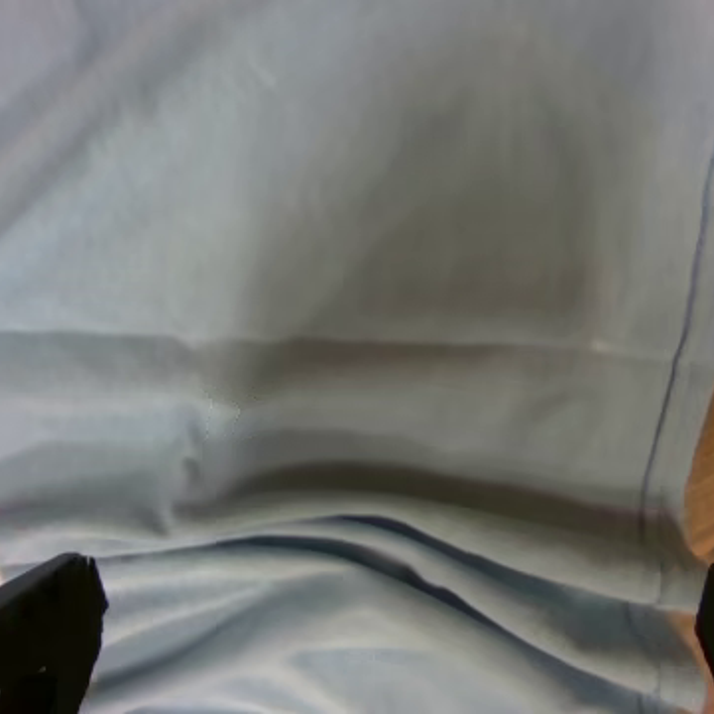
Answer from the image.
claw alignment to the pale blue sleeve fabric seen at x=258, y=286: 4.3 cm to the left, 1.0 cm up
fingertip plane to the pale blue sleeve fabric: 11.1 cm
